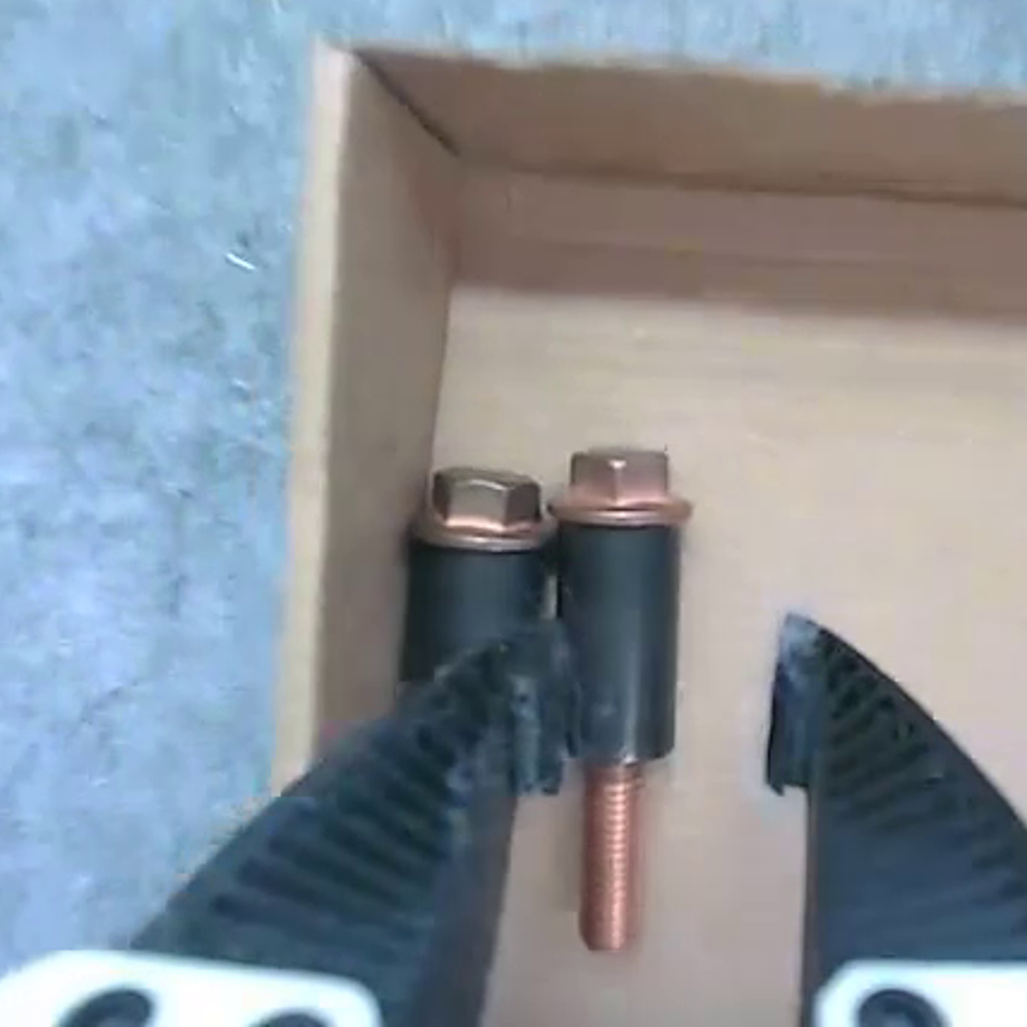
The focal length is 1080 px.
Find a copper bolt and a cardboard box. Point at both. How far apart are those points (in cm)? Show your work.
Copper bolt: pixel (613, 788), depth: about 15.7 cm
Cardboard box: pixel (1013, 385), depth: about 16.4 cm
Offset across the image: about 8.4 cm
Depth offset = 16.4 - 15.7 = 0.7 cm
Total distance = sqrt(offset across the image^2 + depth offset^2) = sqrt(8.4^2 + 0.7^2) = 8.4 cm
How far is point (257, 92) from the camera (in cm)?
16.1
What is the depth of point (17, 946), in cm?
17.0
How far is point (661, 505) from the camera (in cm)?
14.8
